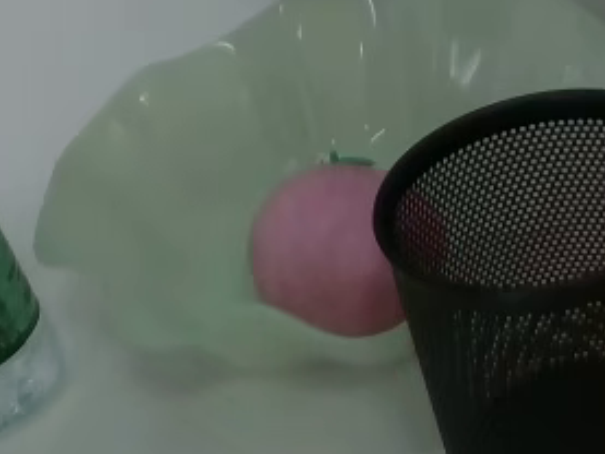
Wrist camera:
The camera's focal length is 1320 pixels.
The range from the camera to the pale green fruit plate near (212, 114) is 545 millimetres.
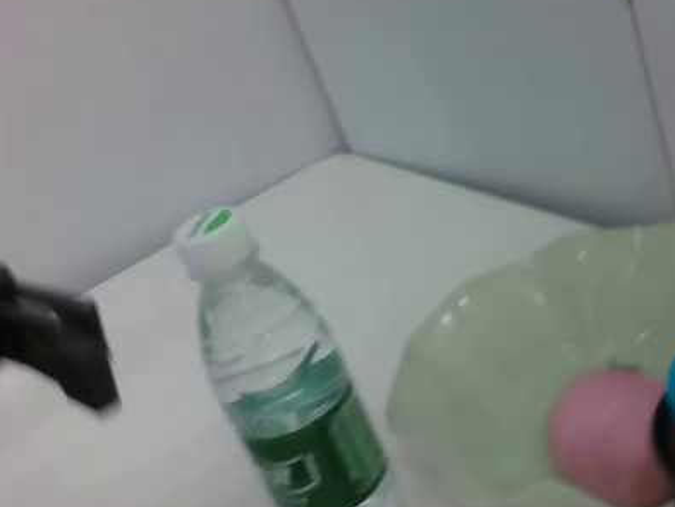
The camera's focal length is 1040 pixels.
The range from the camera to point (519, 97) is 712 millimetres.
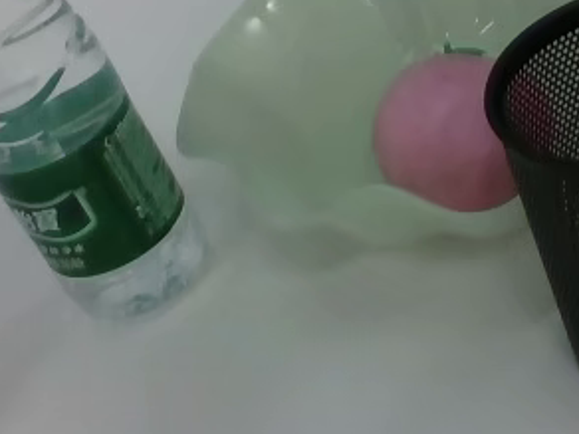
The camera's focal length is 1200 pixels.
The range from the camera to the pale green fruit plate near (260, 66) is 516 millimetres.
